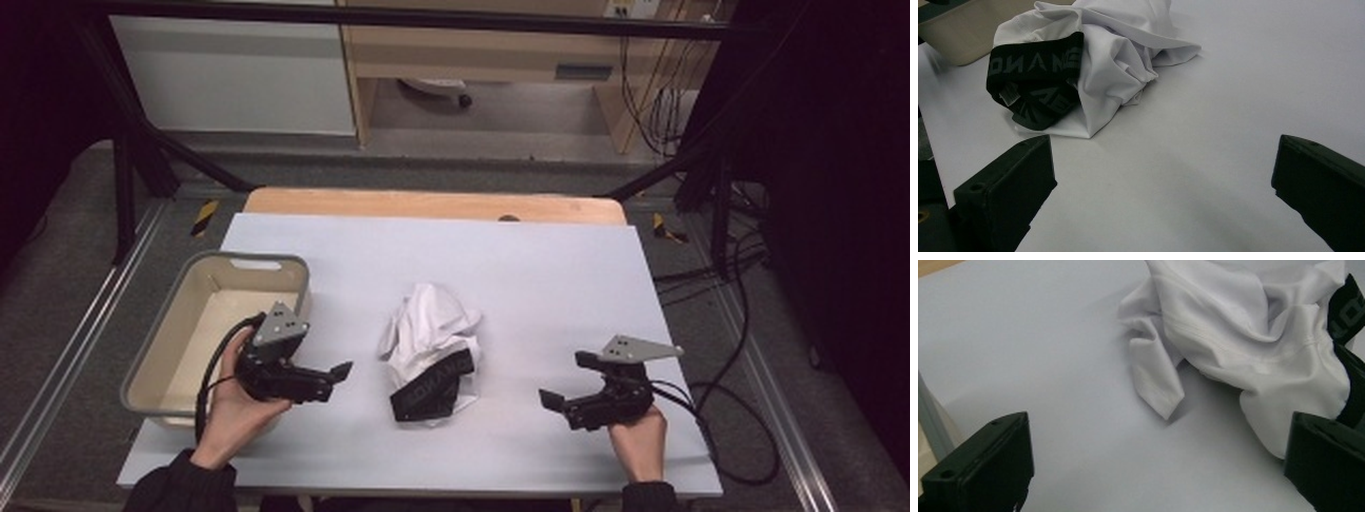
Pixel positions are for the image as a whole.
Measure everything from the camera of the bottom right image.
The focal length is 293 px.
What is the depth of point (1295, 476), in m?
0.086
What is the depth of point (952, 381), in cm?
24.7
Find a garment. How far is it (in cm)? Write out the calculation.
Location: (1245, 334)
Endpoints: (1129, 347), (1338, 360)
Span in pixels = sqrt((1338 - 1129)^2 + (360 - 347)^2) = 209 px
Real span ≈ 13.6 cm
Distance = focal length * real span / span in pixels = 293 * 13.6 / 209 = 19.1 cm
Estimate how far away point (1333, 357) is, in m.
0.159
